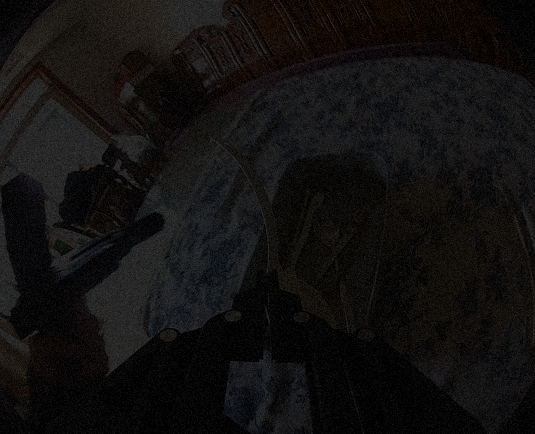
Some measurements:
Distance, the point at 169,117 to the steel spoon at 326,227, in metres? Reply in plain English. Straight line: 1.797 m.
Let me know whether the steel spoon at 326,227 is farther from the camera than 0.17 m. Yes
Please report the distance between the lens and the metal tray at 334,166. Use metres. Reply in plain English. About 0.230 m from the camera.
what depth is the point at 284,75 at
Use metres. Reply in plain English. Around 0.938 m.
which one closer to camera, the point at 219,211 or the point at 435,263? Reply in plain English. I'd say the point at 435,263.
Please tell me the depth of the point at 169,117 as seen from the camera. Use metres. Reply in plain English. About 1.463 m from the camera.
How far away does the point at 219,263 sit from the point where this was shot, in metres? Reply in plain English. About 0.308 m.
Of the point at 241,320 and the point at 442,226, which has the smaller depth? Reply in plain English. The point at 241,320.
